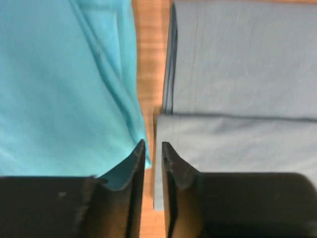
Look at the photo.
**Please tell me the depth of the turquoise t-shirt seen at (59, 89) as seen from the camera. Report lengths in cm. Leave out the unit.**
13.5

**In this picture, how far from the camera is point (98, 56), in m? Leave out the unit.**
0.136

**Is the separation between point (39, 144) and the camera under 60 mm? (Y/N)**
N

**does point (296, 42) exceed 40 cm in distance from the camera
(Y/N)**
N

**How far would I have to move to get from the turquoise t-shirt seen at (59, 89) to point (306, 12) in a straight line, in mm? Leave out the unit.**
208

